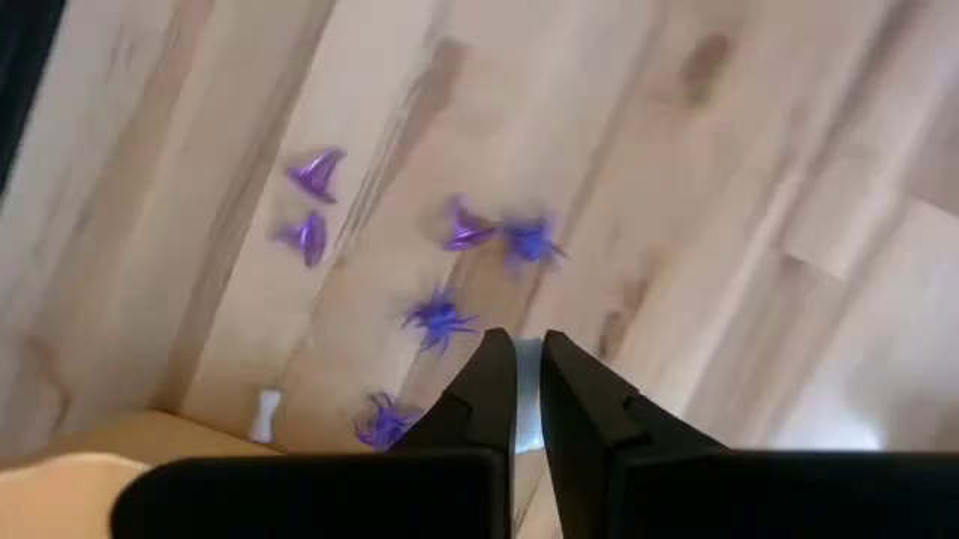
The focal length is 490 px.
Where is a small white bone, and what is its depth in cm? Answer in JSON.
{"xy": [271, 396], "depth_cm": 21.8}
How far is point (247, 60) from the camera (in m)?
0.198
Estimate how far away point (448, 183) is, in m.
0.211
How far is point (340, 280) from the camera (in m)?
0.213
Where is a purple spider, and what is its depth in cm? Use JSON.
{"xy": [435, 313], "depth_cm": 21.9}
